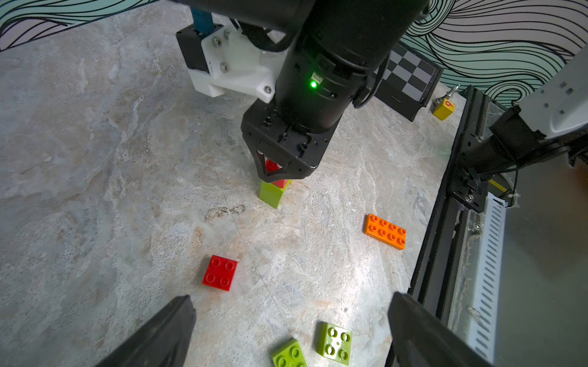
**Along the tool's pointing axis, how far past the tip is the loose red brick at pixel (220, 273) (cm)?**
11.3cm

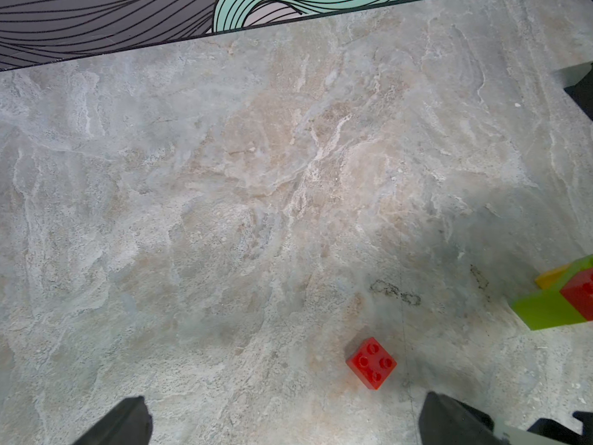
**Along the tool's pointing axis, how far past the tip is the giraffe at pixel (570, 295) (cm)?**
14.8cm

